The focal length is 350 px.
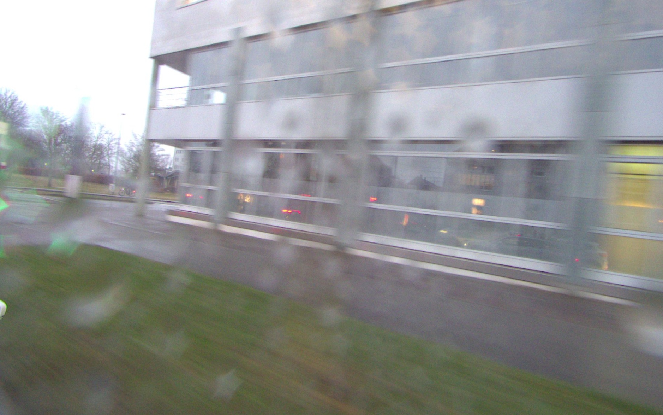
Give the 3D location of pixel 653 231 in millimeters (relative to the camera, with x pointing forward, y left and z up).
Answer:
(6754, -6280, -448)

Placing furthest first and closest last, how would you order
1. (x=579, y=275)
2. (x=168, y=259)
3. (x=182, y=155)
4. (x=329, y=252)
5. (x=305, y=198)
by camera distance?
(x=182, y=155) → (x=305, y=198) → (x=579, y=275) → (x=168, y=259) → (x=329, y=252)

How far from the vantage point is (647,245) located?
6769 mm

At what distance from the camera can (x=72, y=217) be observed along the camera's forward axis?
6621 mm

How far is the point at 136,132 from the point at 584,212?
1921 inches

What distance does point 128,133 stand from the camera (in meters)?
43.7

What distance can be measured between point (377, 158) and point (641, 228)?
633cm

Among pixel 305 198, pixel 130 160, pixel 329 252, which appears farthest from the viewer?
pixel 130 160

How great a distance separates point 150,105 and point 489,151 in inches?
557

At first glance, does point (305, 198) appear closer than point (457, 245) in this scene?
No

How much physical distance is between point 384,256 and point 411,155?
270 centimetres

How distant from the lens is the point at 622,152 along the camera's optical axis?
7300mm

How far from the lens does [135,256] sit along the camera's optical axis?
620cm

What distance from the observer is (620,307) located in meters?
6.47

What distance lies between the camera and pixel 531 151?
27.1ft

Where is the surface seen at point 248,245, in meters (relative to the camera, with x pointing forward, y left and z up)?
(9.75, 2.32, -1.01)

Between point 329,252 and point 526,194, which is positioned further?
point 526,194

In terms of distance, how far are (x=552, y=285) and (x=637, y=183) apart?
850 centimetres

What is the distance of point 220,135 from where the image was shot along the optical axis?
43.1 ft

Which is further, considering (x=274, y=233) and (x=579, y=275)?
(x=274, y=233)

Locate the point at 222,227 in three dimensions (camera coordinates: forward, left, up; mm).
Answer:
(12528, 3901, -712)

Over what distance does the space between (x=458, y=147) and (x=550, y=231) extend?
109 inches

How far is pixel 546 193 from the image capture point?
8.04m
